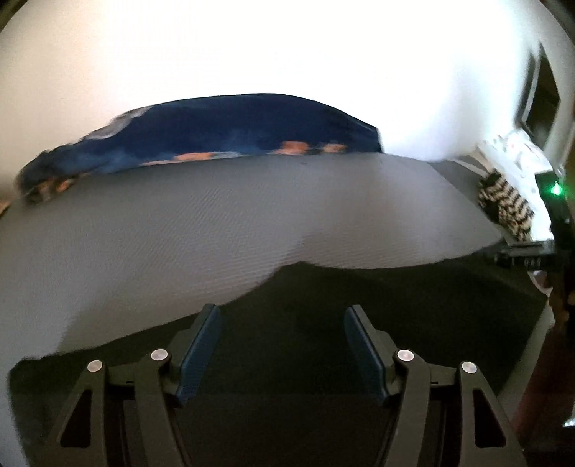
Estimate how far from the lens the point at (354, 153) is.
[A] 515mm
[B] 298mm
A

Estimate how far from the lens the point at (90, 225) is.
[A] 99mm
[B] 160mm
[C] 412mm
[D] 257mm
D

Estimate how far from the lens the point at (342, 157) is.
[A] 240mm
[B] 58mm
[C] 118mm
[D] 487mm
D

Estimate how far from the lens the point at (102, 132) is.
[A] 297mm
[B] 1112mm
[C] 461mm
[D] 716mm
A

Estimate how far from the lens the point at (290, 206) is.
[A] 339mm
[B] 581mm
A

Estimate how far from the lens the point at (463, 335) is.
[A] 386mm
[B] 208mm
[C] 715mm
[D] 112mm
B

